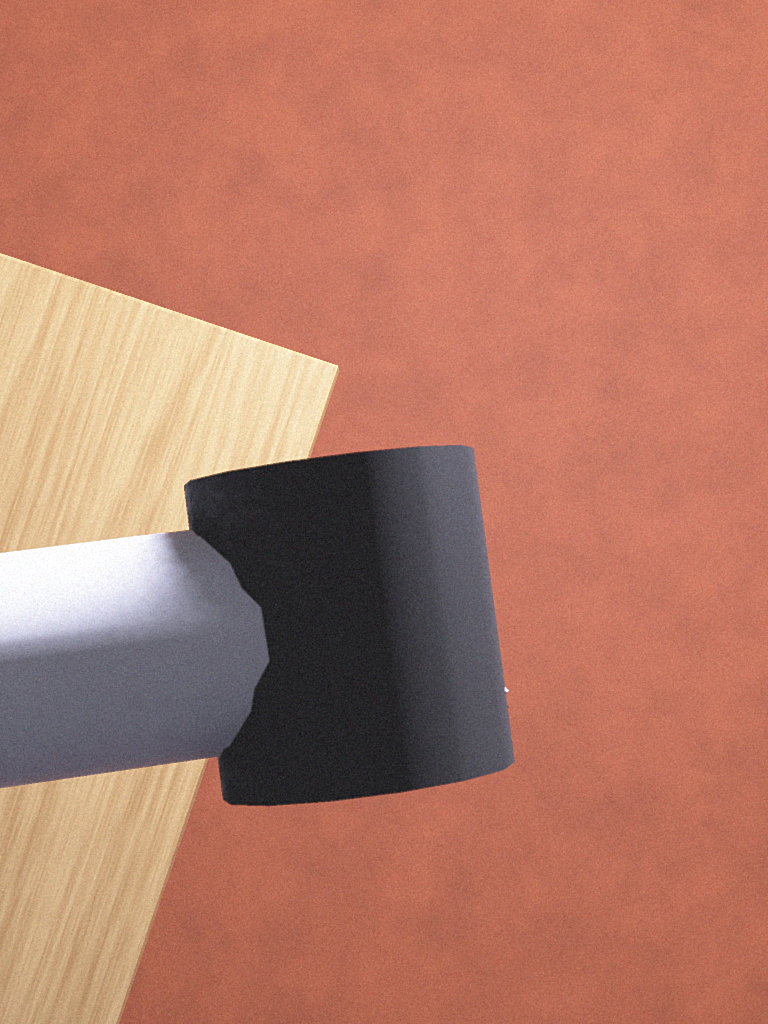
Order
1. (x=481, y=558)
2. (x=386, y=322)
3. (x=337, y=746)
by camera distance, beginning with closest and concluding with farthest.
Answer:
(x=337, y=746), (x=481, y=558), (x=386, y=322)

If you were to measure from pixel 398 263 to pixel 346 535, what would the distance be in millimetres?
1569

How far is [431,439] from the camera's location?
1.95 meters

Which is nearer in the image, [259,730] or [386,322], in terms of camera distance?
[259,730]

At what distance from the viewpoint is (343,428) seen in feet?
6.40

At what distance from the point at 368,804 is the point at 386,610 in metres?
1.55

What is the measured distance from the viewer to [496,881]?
1931 millimetres

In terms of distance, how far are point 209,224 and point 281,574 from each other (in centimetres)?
158.8

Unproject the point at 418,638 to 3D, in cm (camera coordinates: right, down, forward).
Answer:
(0.8, 2.9, 41.7)

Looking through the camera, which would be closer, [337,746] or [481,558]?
[337,746]

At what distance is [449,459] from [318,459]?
3.4 centimetres

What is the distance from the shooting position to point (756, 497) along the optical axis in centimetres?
194.7

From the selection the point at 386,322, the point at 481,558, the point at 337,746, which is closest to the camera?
the point at 337,746

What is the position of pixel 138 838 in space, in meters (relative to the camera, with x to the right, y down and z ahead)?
(-0.138, 0.183, 1.021)

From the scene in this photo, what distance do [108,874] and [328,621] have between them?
0.65m

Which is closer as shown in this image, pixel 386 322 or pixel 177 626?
pixel 177 626

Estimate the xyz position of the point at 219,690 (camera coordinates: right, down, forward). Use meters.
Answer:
(-0.038, 0.041, 0.418)

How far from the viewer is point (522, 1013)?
1.93 m

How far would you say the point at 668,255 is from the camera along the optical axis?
6.425ft

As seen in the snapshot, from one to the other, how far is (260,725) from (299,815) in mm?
1541

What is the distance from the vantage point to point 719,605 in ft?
6.37

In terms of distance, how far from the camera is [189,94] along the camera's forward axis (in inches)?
77.46

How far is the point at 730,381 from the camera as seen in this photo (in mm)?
1952
